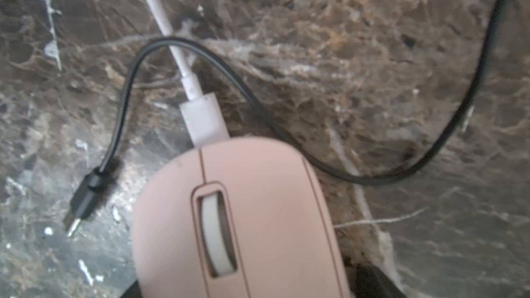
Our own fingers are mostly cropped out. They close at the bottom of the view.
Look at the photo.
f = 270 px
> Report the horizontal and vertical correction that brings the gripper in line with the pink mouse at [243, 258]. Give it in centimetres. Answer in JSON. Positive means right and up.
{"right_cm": 0, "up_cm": 3}
